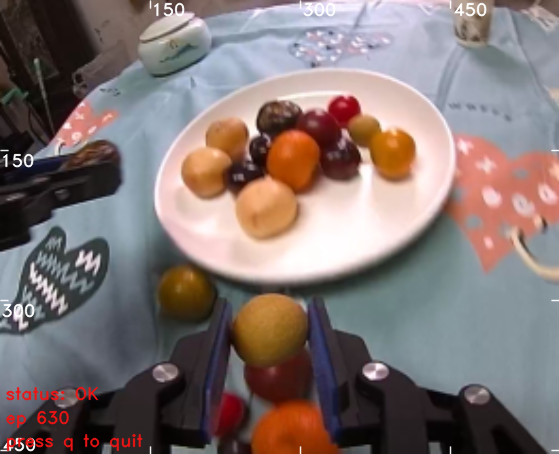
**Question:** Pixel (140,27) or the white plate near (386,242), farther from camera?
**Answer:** Pixel (140,27).

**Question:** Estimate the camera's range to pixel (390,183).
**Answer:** 26 centimeters.

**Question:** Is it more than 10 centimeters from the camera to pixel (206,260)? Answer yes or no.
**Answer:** Yes.

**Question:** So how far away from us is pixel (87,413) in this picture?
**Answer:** 6 centimeters.

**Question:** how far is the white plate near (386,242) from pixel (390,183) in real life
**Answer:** 8 centimeters.

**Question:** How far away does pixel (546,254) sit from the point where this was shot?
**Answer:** 19 centimeters.

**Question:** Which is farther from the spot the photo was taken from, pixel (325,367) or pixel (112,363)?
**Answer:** Pixel (112,363).

